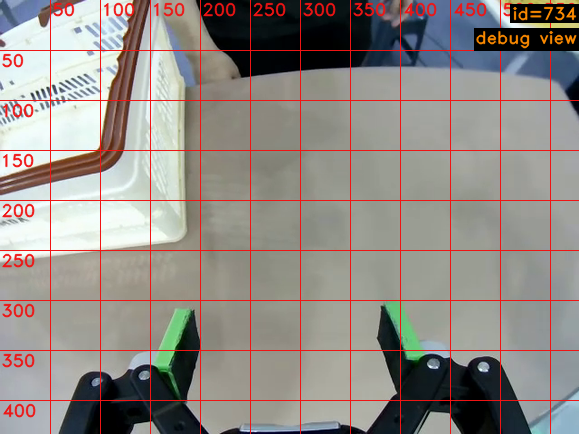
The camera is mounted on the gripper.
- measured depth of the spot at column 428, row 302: 0.37 m.
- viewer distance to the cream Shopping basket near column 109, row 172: 0.21 m.
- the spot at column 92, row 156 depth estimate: 0.19 m.
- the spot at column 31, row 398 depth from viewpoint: 0.30 m.
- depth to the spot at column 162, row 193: 0.30 m.
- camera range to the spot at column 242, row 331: 0.36 m.
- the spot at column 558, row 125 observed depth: 0.48 m.
